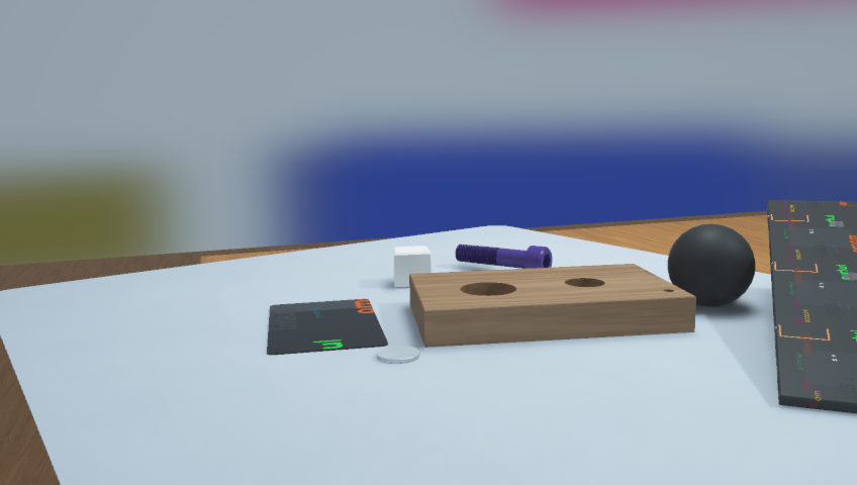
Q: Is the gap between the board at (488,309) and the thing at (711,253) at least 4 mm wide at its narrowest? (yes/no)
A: Yes.
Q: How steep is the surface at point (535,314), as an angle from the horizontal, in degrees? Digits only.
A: 90
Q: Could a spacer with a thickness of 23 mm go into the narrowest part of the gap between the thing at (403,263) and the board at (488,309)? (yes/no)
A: Yes.
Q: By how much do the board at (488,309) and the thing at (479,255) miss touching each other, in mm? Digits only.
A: 45
